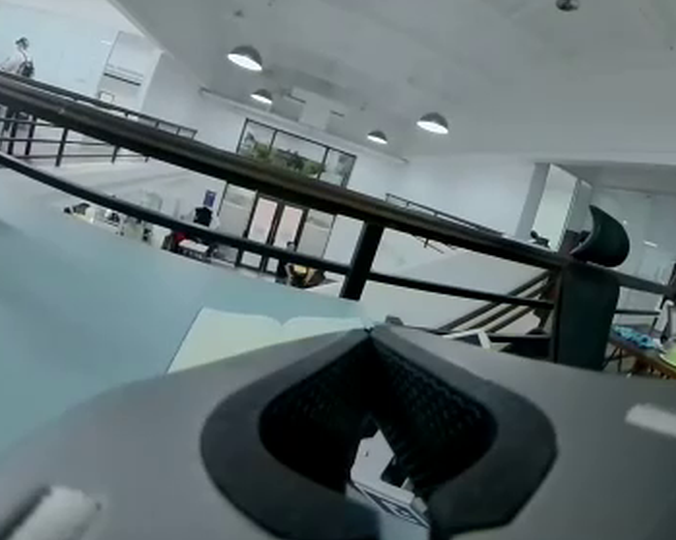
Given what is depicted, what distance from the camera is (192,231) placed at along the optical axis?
78.3 centimetres

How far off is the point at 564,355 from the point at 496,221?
392.7cm

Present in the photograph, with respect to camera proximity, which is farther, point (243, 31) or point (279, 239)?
point (279, 239)

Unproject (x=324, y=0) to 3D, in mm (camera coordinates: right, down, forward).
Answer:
(-297, -3726, 3004)

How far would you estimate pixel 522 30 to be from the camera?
7.639 ft

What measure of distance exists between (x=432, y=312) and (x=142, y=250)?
7.609ft

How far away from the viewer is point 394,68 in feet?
14.17

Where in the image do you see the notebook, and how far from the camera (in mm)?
(241, 331), 495 mm

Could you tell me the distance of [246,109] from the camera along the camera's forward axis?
5160mm

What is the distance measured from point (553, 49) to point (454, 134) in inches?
93.23

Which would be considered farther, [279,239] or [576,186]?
[279,239]

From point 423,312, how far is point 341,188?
195.2 centimetres

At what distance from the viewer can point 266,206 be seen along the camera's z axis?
6.70 m

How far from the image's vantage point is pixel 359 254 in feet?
2.92

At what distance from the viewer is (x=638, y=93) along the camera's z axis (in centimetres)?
182.4

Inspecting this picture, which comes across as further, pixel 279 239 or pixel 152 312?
pixel 279 239

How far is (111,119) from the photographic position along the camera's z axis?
615 mm

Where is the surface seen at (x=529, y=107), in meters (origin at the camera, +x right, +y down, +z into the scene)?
(2.760, -2.206, 3.196)
